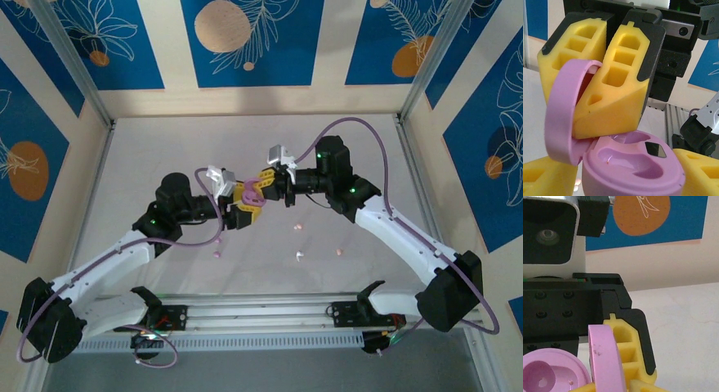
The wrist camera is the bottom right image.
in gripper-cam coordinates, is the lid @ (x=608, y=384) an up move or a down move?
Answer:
up
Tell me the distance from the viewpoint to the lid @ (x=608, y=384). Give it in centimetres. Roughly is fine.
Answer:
6
